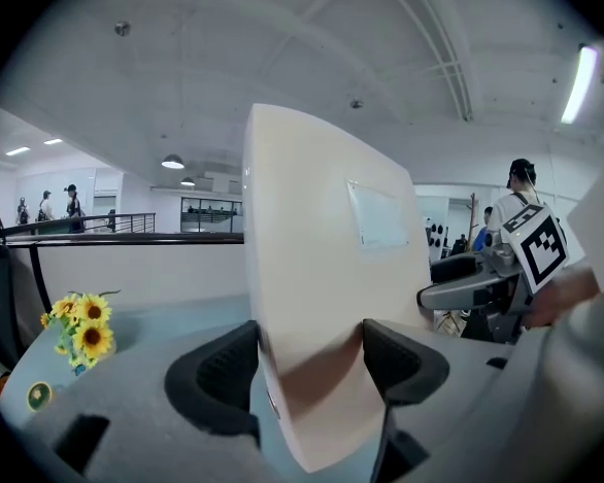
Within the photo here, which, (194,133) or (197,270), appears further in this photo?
(194,133)

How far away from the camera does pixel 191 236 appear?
0.546m

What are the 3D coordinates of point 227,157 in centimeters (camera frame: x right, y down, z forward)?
(-281.4, -316.6, 511.2)

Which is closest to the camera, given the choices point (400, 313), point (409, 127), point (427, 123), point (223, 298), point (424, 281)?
point (400, 313)

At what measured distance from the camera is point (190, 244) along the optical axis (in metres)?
0.523

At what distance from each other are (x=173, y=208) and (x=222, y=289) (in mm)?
7910

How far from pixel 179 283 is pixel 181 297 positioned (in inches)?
2.35

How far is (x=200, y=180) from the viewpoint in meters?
5.658

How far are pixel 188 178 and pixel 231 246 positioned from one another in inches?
260.50

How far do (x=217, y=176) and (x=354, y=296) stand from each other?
701.2 centimetres

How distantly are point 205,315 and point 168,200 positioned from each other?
8070 millimetres

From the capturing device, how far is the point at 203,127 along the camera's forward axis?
3.231 metres

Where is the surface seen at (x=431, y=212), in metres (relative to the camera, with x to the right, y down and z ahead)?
(3.791, -0.871, 3.685)

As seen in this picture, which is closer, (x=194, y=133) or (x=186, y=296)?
(x=186, y=296)

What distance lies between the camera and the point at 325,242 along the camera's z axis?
0.111m

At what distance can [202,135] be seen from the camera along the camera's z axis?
3.594 m

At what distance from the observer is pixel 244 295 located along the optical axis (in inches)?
26.22

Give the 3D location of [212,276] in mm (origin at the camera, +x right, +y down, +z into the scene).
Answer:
(-369, 144, 585)

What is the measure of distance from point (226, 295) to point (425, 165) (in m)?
3.699

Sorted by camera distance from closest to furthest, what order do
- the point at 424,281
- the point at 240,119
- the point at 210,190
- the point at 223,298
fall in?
the point at 424,281 → the point at 223,298 → the point at 240,119 → the point at 210,190

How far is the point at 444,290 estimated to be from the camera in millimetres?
122

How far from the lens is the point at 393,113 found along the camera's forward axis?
241.6 centimetres

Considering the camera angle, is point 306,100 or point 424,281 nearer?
point 424,281
